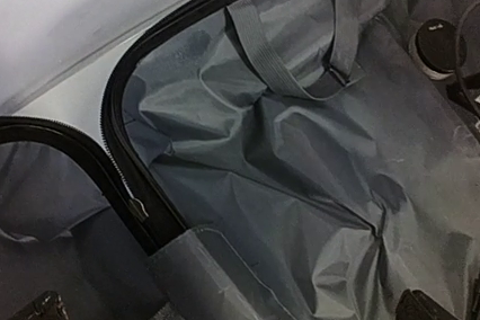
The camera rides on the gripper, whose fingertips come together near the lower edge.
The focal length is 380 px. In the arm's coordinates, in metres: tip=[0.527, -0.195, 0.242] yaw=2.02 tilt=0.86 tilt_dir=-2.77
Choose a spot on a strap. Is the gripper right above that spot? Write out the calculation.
Strap: at (339, 74)
Going straight down, the gripper lands at: (218, 297)
Offset right in the picture: about 0.113 m
Offset up in the picture: about 0.188 m
Picture right, in the arm's axes = (cos(yaw), sin(yaw)) = (cos(2.02), sin(2.02)) = (-0.434, 0.901)
Picture up, in the arm's axes = (-sin(yaw), cos(yaw)) = (-0.901, -0.434)
Move = offset right * picture right + offset up * picture up = 0.113 * (-0.434, 0.901) + 0.188 * (-0.901, -0.434) = (-0.218, 0.020) m
New position = tip + move = (0.527, -0.195) + (-0.218, 0.020) = (0.309, -0.175) m
Distance to move = sqrt((-0.218)^2 + 0.020^2) = 0.219 m
Lined up (within 0.02 m)? 0.219 >= 0.02, so no
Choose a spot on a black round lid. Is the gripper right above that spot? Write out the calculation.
Black round lid: at (437, 33)
Going straight down, the gripper lands at: (218, 297)
Offset right in the picture: about 0.234 m
Offset up in the picture: about 0.244 m
Picture right, in the arm's axes = (cos(yaw), sin(yaw)) = (cos(2.02), sin(2.02)) = (-0.434, 0.901)
Picture up, in the arm's axes = (-sin(yaw), cos(yaw)) = (-0.901, -0.434)
Move = offset right * picture right + offset up * picture up = 0.234 * (-0.434, 0.901) + 0.244 * (-0.901, -0.434) = (-0.321, 0.105) m
New position = tip + move = (0.527, -0.195) + (-0.321, 0.105) = (0.206, -0.090) m
Distance to move = sqrt((-0.321)^2 + 0.105^2) = 0.338 m
Lined up (within 0.02 m)? 0.338 >= 0.02, so no
